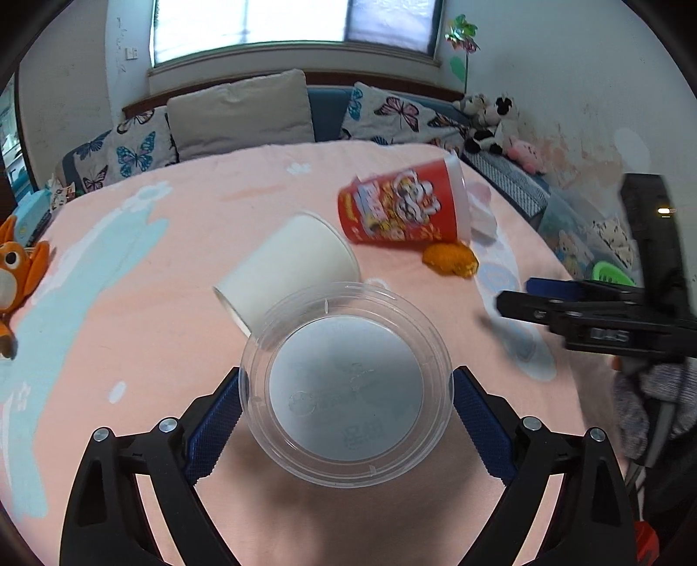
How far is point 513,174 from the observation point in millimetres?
927

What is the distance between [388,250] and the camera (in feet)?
0.868

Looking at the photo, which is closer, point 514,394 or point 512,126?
point 514,394

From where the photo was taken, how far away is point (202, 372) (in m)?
0.167

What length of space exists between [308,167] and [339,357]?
35.2cm

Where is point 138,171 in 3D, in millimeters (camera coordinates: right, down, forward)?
(-866, -519, 769)

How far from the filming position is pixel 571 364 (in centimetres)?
18.9

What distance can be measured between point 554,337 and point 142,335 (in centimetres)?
38.6

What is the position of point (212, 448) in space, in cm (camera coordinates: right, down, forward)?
(-4.7, 5.3, 7.5)

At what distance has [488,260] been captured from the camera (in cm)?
27.8

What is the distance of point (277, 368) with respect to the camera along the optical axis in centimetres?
12.0

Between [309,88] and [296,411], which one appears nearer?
[296,411]

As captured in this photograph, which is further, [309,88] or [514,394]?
[309,88]

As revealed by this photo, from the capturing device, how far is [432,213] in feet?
0.666

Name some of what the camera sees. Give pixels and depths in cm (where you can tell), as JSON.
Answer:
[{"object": "red cup", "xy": [400, 203], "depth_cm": 21.1}, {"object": "clear lid", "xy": [345, 387]}]

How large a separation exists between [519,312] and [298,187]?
30.4 centimetres

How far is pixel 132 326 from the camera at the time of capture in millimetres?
181

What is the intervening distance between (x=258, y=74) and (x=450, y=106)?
3.710 ft
